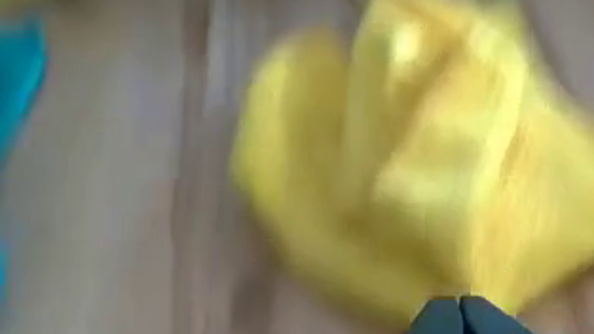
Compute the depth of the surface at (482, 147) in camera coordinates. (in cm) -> 19.9cm
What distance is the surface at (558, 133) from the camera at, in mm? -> 225mm
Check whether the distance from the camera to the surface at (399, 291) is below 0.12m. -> no
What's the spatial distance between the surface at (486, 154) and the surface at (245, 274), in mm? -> 104mm
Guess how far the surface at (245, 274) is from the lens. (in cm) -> 24.2cm
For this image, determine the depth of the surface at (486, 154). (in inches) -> 7.8in
